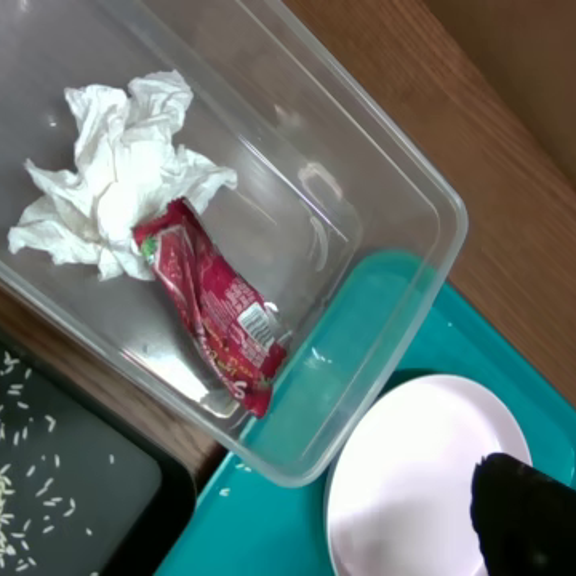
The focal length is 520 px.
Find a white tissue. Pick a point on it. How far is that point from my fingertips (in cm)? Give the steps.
Where the fingertips would meet: at (222, 473), depth ≈ 9.5 cm
White tissue: at (135, 175), depth ≈ 27.5 cm
Ahead = object depth − fingertip depth = 27.5 − 9.5 = 18.0 cm
Right of the fingertips ≈ -4.8 cm
Down from the fingertips ≈ -9.5 cm
Total distance = √(ahead² + right² + down²) = √(18.0² + (-4.8)² + (-9.5)²) = 20.9 cm
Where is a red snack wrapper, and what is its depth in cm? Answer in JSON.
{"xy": [220, 304], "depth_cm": 31.0}
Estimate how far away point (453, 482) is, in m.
0.399
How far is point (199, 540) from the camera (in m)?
0.329
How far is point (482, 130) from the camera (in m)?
0.443
